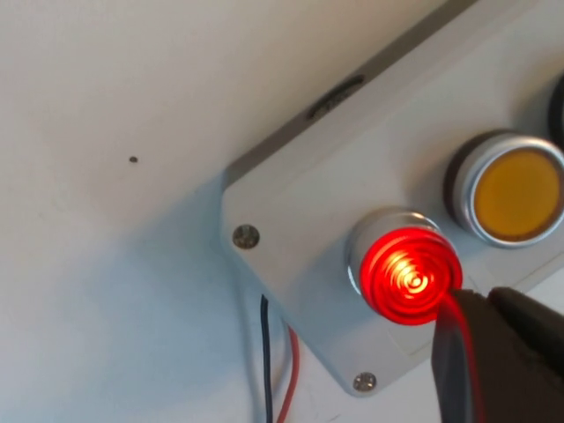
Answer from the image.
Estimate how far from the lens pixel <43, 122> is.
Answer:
21.5 centimeters.
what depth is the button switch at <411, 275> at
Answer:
14.4 centimeters.
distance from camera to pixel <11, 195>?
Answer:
22.2 centimeters.
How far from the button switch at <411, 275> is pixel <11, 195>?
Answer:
16.8 centimeters.
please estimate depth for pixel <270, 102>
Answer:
21.1 centimeters.
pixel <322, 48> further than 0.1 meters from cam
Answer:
Yep.
